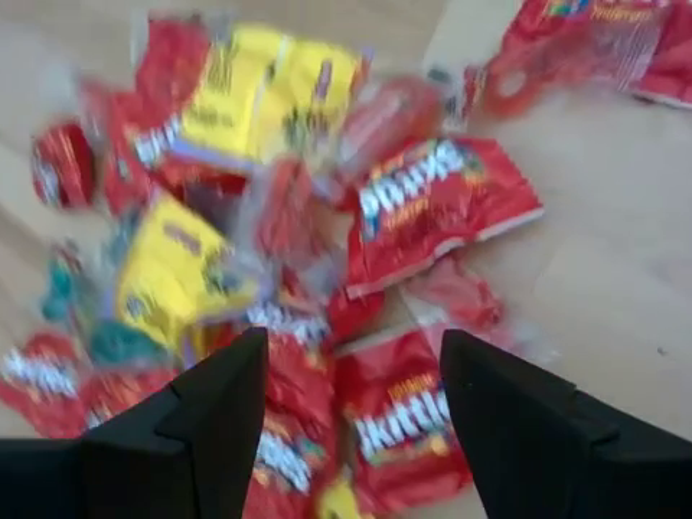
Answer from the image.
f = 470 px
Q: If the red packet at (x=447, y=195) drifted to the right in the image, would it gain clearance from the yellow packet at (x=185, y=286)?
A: Yes.
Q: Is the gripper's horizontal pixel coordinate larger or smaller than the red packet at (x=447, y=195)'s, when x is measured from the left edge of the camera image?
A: Smaller.
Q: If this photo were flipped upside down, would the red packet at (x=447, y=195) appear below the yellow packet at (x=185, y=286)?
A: Yes.
